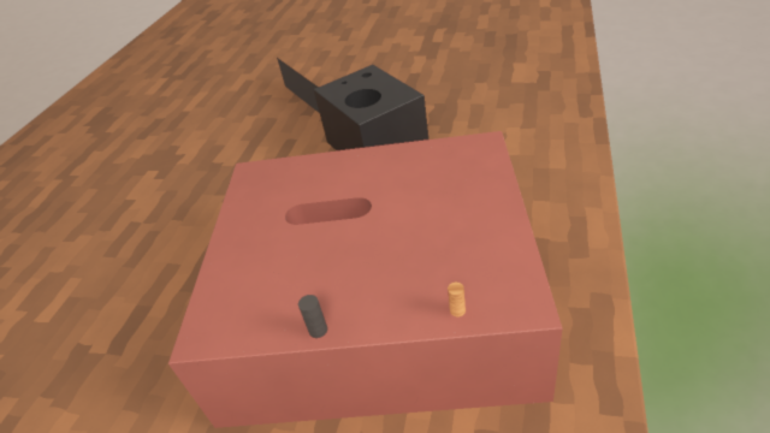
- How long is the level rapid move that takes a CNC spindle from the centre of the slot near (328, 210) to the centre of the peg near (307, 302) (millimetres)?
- 104 mm
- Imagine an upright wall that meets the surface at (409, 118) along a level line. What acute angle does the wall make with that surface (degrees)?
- 0 degrees
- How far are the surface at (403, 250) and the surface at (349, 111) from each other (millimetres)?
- 207 mm
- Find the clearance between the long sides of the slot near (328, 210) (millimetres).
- 22 mm
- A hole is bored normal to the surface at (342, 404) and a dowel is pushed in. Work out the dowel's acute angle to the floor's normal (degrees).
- 90 degrees
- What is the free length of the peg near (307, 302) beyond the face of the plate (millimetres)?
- 25 mm
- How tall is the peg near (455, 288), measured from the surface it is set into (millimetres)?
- 19 mm
